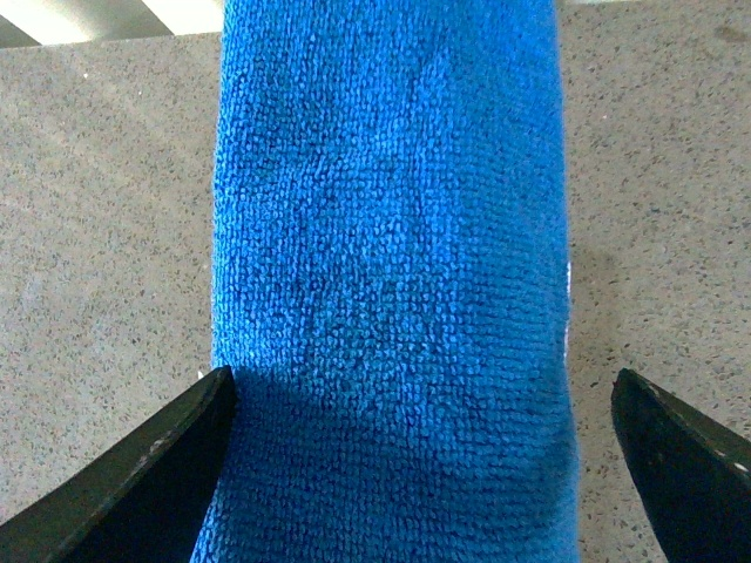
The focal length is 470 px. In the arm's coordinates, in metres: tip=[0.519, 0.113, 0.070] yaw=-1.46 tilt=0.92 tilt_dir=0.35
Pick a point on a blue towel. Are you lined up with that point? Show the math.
Blue towel: pixel (387, 292)
Going straight down, the gripper lands at: (415, 386)
Error right in the image: about -0.002 m
Error up in the image: about 0.016 m
Image right, in the arm's axes = (cos(yaw), sin(yaw)) = (cos(-1.46), sin(-1.46)) = (0.111, -0.994)
Image up, in the arm's axes = (-sin(yaw), cos(yaw)) = (0.994, 0.111)
Move = error right * image right + error up * image up = -0.002 * (0.111, -0.994) + 0.016 * (0.994, 0.111) = (0.016, 0.004) m
New position = tip + move = (0.519, 0.113) + (0.016, 0.004) = (0.535, 0.117) m
Length of the move = sqrt(0.016^2 + 0.004^2) = 0.016 m
Lined up (within 0.02 m)? 0.016 < 0.02, so yes
